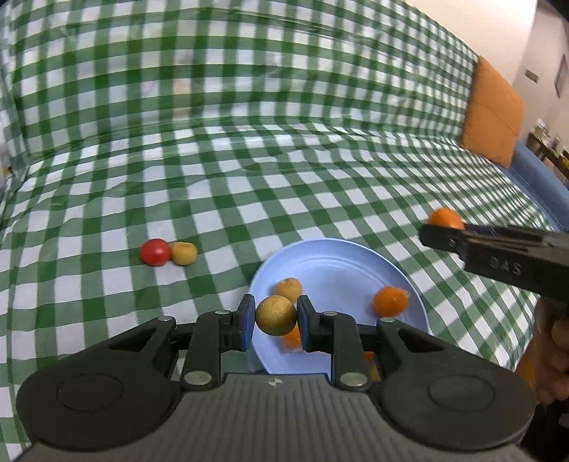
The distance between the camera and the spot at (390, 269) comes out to 11.8 inches.
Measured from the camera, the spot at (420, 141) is 26.2 inches away.
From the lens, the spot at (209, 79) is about 16.8 inches away.
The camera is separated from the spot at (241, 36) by 15.6 inches.
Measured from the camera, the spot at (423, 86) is 24.8 inches away.
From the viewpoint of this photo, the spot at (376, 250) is 14.0 inches away.
